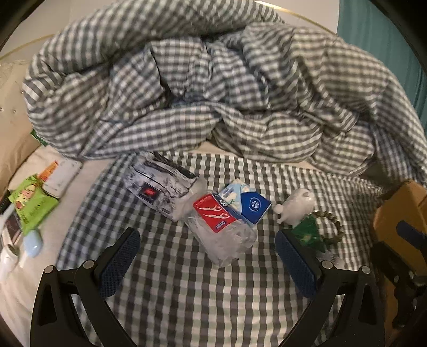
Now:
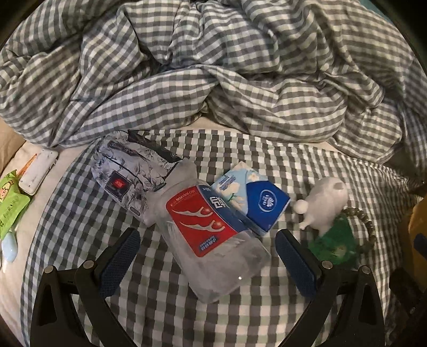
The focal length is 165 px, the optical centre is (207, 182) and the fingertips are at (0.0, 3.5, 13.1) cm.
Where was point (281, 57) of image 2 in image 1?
[270, 98]
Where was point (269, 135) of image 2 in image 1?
[258, 158]
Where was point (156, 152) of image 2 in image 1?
[178, 170]
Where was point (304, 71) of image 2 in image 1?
[287, 107]
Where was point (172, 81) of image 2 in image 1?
[187, 115]
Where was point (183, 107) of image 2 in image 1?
[194, 135]
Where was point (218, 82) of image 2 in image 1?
[222, 118]
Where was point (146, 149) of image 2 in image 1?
[170, 167]
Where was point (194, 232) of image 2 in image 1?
[212, 219]
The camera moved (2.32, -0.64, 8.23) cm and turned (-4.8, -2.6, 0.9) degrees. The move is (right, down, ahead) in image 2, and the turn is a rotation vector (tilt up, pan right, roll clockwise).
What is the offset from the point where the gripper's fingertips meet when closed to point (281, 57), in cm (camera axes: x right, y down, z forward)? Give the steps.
In image 1: (270, 98)
Lens distortion: too large to triangulate
Depth by eye ≈ 16.7 cm
Right of the camera ≈ 10.7 cm
Down from the camera ≈ -18.0 cm
Offset = (right, down, depth) − fingertips = (10.7, -18.0, 16.7) − (0.0, 3.5, 13.1) = (10.7, -21.5, 3.6) cm
Between the fingers? no
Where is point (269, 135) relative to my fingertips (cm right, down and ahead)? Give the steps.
In image 1: (258, 158)
Lens distortion: small
Without the rotation = (258, 158) rotated by (4.8, 2.6, -0.9) degrees = (267, 142)
Parallax in y = 142 − 135 = 7 px, too small to triangulate
Depth by eye ≈ 23.4 cm
Right of the camera ≈ 9.7 cm
Down from the camera ≈ -7.3 cm
Offset = (right, down, depth) − fingertips = (9.7, -7.3, 23.4) − (0.0, 3.5, 13.1) = (9.7, -10.8, 10.3) cm
Between the fingers? no
